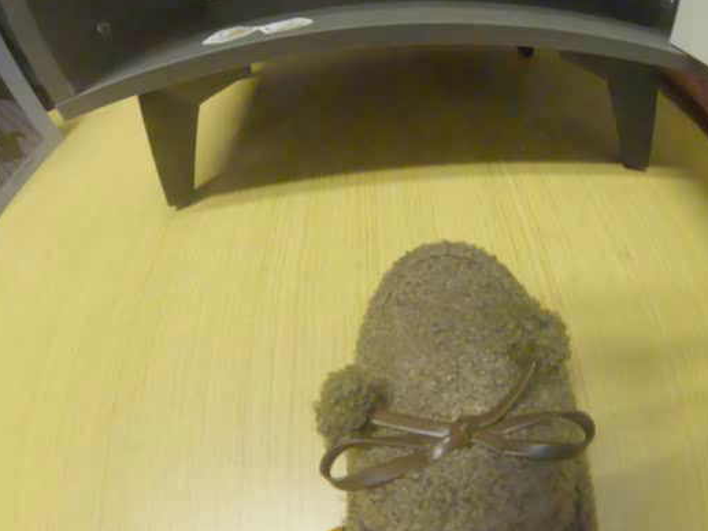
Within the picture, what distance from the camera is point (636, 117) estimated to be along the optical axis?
262mm

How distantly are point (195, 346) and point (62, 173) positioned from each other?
1.108 ft

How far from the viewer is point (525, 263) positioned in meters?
0.23

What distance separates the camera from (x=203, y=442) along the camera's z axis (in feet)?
0.62

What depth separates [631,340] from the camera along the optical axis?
19.8cm

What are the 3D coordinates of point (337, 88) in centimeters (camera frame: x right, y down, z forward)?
(-1.9, -19.2, 39.0)

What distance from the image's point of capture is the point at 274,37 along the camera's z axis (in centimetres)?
19.6

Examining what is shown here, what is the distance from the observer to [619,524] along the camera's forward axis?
0.14 meters

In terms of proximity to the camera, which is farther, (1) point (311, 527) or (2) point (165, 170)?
(2) point (165, 170)

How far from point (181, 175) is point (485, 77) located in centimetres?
29.0

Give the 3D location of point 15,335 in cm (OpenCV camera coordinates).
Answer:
(-24.4, 3.8, 25.2)

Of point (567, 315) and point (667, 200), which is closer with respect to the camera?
point (567, 315)

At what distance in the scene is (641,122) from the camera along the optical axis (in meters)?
0.26

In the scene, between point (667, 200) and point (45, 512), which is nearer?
point (45, 512)

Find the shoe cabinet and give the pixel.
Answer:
(358, 26)

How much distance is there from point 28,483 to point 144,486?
0.297 ft

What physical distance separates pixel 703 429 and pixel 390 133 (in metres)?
0.30

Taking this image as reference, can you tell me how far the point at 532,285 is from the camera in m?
0.22

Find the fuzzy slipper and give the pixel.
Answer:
[455,403]
